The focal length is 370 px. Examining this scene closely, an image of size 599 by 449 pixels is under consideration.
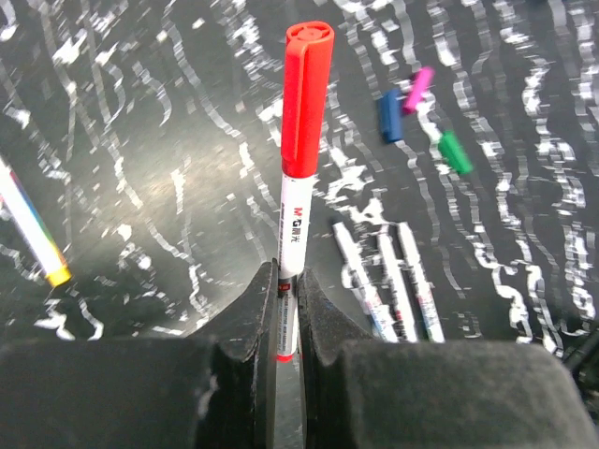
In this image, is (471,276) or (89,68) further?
(471,276)

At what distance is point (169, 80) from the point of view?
0.773 ft

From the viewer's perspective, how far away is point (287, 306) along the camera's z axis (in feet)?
0.469

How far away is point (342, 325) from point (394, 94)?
258 millimetres

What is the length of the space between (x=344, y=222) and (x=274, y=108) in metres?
0.099

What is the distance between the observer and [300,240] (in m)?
0.129

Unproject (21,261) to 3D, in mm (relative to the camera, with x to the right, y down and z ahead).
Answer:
(-148, 19, 198)

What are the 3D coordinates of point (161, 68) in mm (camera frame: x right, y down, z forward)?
(-84, -101, 234)

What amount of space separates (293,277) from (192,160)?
0.448 feet

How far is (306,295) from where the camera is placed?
111 mm

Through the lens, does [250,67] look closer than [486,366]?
No

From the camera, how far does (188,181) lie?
23.7 centimetres

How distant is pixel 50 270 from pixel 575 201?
1.644 ft

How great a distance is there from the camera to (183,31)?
0.790ft

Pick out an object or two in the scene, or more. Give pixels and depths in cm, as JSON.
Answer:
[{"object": "red cap", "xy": [307, 94], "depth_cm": 9.4}, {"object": "white pen", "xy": [292, 229], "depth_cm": 12.5}]

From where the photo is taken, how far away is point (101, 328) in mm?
212

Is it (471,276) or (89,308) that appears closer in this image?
(89,308)

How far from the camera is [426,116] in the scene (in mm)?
325
